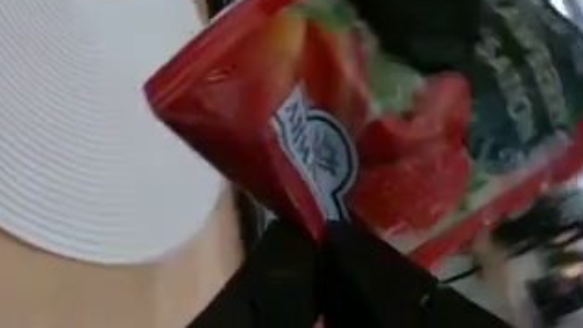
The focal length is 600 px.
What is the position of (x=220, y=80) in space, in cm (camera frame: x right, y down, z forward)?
(-1.1, -1.3, 8.8)

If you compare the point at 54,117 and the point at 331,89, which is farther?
the point at 54,117

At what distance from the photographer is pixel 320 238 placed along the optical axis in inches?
3.73

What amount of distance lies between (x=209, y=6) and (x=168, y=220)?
0.272m

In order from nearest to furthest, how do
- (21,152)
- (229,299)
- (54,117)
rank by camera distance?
(229,299)
(21,152)
(54,117)

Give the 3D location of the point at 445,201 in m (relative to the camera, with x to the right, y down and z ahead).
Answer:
(0.028, 0.007, 0.113)

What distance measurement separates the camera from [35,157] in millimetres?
293

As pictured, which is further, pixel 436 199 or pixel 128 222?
pixel 128 222

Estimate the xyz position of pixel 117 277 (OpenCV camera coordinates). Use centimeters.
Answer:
(-9.5, 6.1, 32.2)

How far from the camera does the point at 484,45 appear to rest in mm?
113

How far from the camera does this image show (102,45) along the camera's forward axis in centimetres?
38.0

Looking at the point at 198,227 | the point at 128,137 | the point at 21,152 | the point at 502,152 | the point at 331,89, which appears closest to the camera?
the point at 331,89

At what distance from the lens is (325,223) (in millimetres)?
99

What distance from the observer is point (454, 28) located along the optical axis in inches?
4.06

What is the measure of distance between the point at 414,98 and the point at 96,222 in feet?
0.823

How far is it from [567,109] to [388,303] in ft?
0.247

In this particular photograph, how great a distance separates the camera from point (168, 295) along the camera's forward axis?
35.9 cm

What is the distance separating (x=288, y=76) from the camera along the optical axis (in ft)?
0.305

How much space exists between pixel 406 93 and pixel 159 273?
28.4 centimetres

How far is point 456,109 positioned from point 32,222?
8.99 inches

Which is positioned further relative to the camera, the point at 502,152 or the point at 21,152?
the point at 21,152

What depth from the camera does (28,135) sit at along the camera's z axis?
293mm
